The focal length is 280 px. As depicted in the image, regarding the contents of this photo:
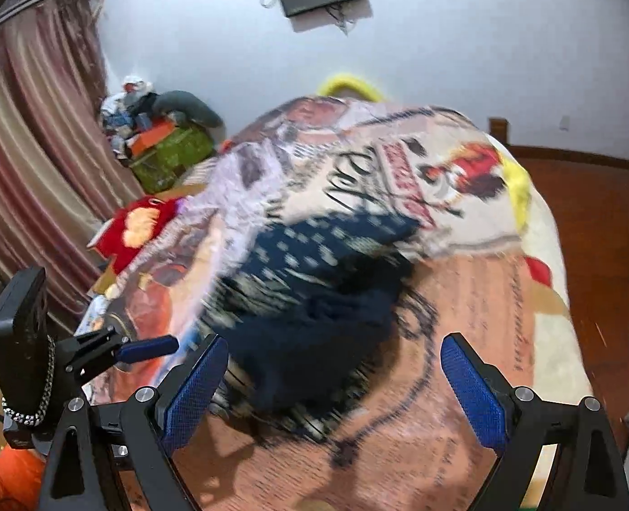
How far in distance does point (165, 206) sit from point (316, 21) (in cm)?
116.9

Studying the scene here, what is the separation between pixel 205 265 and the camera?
0.553m

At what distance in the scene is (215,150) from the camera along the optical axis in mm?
1866

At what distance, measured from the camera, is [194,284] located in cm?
52.9

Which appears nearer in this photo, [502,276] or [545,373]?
[545,373]

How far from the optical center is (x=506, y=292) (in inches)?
9.63

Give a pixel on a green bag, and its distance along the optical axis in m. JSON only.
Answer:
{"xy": [167, 155], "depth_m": 1.464}

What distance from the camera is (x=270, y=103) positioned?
150.7 cm

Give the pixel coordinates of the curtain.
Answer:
[27,168]

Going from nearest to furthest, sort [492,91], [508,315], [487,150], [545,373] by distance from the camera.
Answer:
[545,373] < [508,315] < [487,150] < [492,91]

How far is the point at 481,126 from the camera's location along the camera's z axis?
4.029ft

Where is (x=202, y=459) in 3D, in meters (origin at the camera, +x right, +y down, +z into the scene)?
(-0.113, 0.197, 0.201)

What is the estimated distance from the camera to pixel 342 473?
0.171 meters

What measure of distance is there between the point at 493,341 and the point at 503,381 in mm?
189

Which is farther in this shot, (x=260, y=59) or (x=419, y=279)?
(x=260, y=59)

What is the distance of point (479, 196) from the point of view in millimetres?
377

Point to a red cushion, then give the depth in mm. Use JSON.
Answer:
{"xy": [135, 227], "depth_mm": 713}

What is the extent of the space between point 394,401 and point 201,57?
192.7 centimetres

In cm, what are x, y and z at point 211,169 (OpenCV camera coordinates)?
(-45.8, -37.4, 112.9)

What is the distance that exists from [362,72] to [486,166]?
3.787ft
